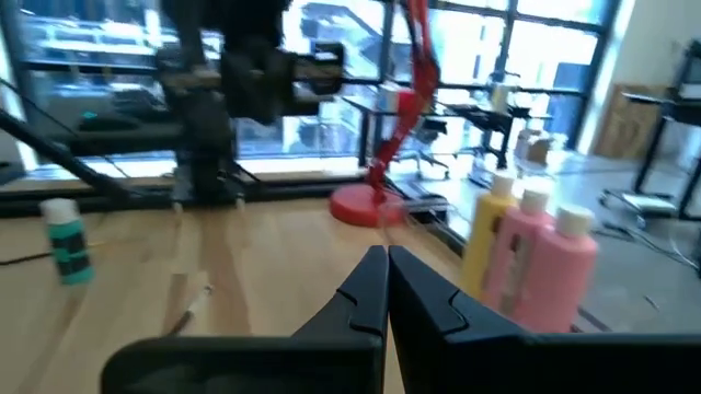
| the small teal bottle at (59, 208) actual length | 105 mm |
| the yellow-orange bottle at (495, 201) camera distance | 394 mm |
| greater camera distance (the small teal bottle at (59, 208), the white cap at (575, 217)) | the small teal bottle |
